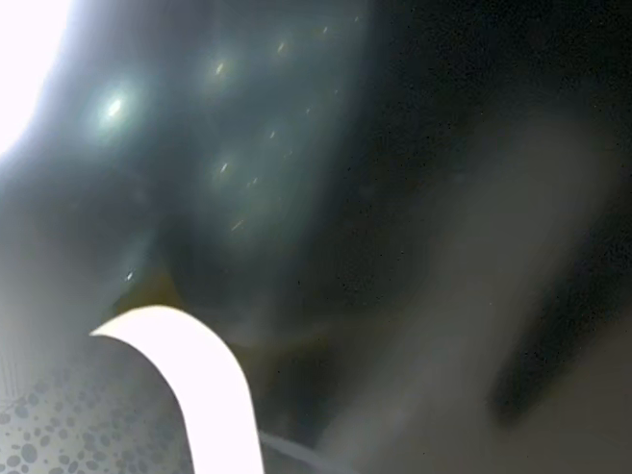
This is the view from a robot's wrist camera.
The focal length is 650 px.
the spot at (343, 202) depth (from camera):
7.0 centimetres
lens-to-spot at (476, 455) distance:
9.6 centimetres
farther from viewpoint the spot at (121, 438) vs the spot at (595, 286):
The spot at (121, 438)
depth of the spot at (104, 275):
10.0 centimetres
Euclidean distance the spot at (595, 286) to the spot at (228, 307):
4.9 centimetres
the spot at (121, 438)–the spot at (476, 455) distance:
8.6 centimetres
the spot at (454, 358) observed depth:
8.2 centimetres
